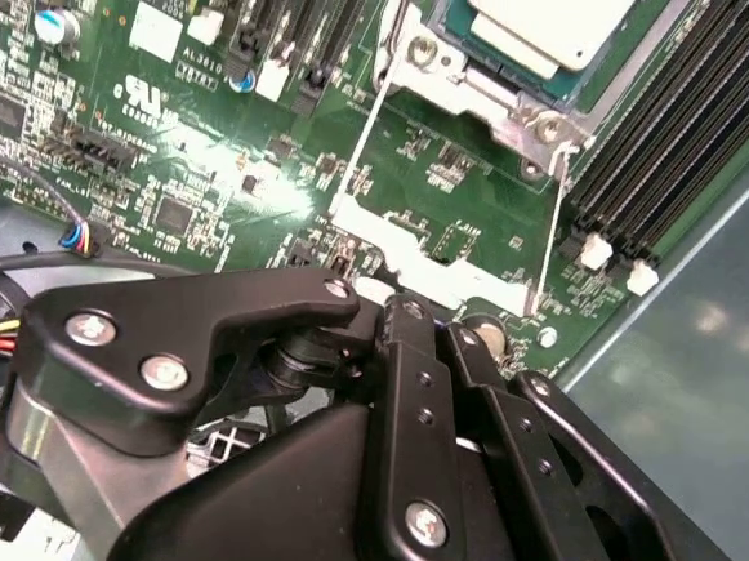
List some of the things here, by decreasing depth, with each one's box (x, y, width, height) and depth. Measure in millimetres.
black square chip: [155, 196, 38, 40], 178 mm
black memory slot: [570, 0, 175, 212], 148 mm
black memory slot: [291, 0, 75, 116], 142 mm
black memory slot: [224, 0, 63, 81], 137 mm

